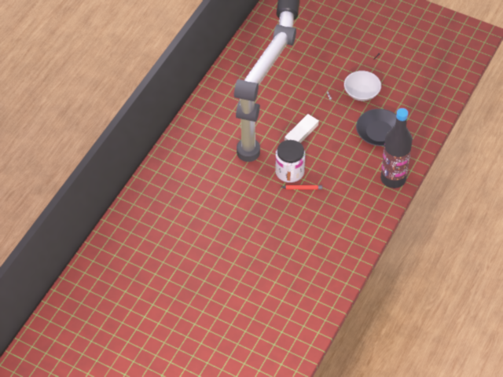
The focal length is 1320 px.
<question>How far do you reckon the bottle at (x=397, y=152) is from the jar at (x=290, y=161)?
[a] 0.50 metres
[b] 0.31 metres
[c] 0.83 metres
[d] 1.36 metres</question>
<answer>b</answer>
<question>quick q: the plate at (x=376, y=126) under 9.1 metres from the cam?
[a] Yes
[b] No</question>
<answer>a</answer>
<question>Looking at this photo, what's the depth of the jar at (x=290, y=161)?
[a] 3.75 metres
[b] 1.79 metres</question>
<answer>a</answer>
<question>Compute the norm of the vector from pixel (x=153, y=370) to pixel (x=372, y=95).
[a] 1.13 metres
[b] 0.52 metres
[c] 0.24 metres</question>
<answer>a</answer>
<question>What's the range from the camera to the bottle at (x=397, y=152)?
[a] 2.57 metres
[b] 3.68 metres</question>
<answer>b</answer>
<question>how about the block at (x=302, y=129), is it farther than 2 metres from the camera
[a] Yes
[b] No</question>
<answer>a</answer>
